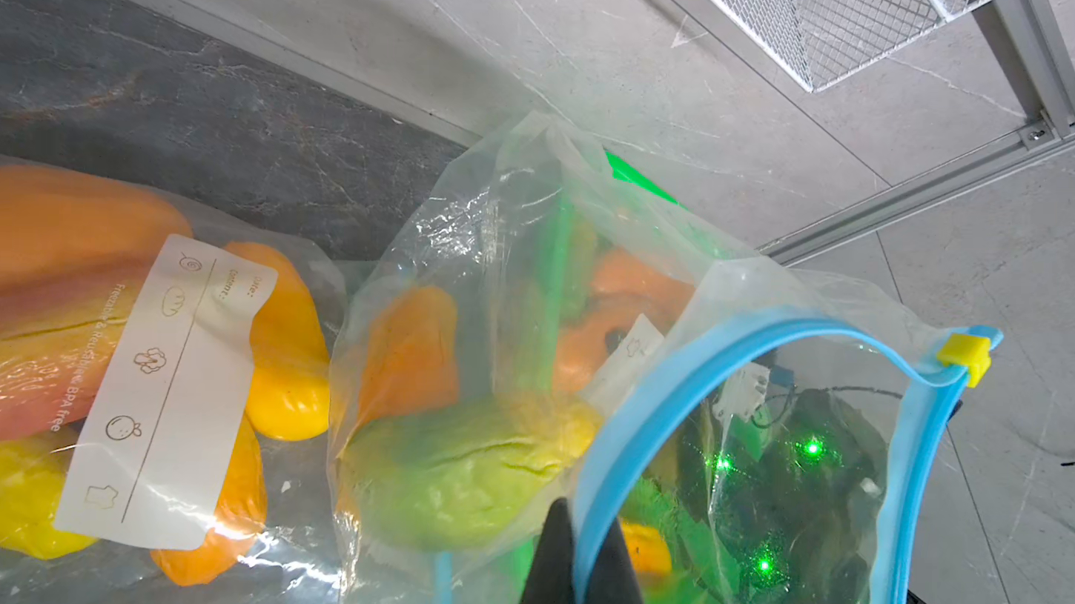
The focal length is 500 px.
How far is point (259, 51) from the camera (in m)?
0.408
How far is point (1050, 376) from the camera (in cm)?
56.9
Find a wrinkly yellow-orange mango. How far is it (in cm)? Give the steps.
Pixel: (287, 407)
Edges: (250, 343), (322, 334)
Size in the image = sqrt((322 - 250)^2 + (343 - 334)^2) = 73 px
Real size: about 4.2 cm
Depth = focal length * real size / size in the image = 500 * 4.2 / 73 = 28.8 cm
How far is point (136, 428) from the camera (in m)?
0.217
